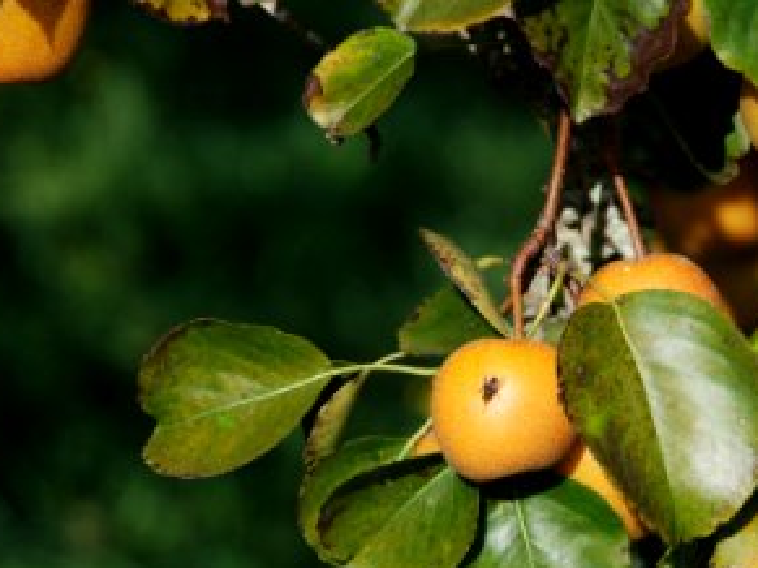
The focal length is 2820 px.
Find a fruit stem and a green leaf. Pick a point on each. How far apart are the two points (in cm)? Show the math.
Fruit stem: pixel (540, 225), depth ~ 94.8 cm
Green leaf: pixel (670, 407), depth ~ 88.3 cm
Gap across the image ~ 7.3 cm
Depth gap = 94.8 - 88.3 = 6.5 cm
Straight-line distance = sqrt(gap across the image**2 + depth gap**2) = sqrt(7.3**2 + 6.5**2) = 9.8 cm
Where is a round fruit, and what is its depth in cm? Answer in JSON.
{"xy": [652, 280], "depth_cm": 92.4}
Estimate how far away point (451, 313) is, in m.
0.988
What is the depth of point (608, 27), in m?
0.911
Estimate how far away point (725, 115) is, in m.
1.019
